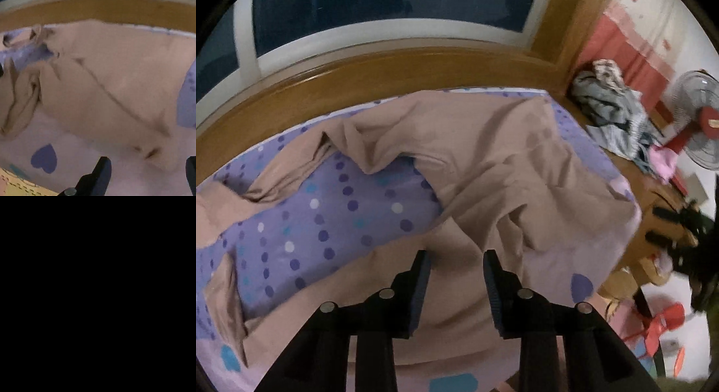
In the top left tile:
From the lens, the garment seen at x=100, y=86 is about twenty-six centimetres away.
From where the picture was taken, pixel x=178, y=26 is about thirty-five centimetres away.
The camera is separated from pixel x=88, y=83 by twenty-seven centimetres.
A string stretched from the garment seen at x=100, y=86 to pixel x=178, y=26 would measure twenty-seven centimetres.
Between pixel x=114, y=8 and pixel x=193, y=148, the one more in the foreground is pixel x=193, y=148.
Of the two, pixel x=150, y=74 and pixel x=170, y=173, the farther is pixel x=150, y=74.
The 3D distance between pixel x=183, y=2 and pixel x=170, y=173 comes to thirty-nine centimetres.
